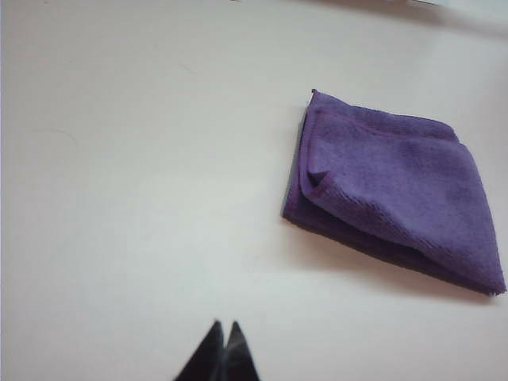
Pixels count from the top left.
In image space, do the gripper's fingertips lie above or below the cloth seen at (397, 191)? below
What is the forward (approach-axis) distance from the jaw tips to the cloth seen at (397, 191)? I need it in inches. 6.8 inches
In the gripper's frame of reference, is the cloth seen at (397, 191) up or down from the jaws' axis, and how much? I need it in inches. down: 2.0 inches
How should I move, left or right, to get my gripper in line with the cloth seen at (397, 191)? right
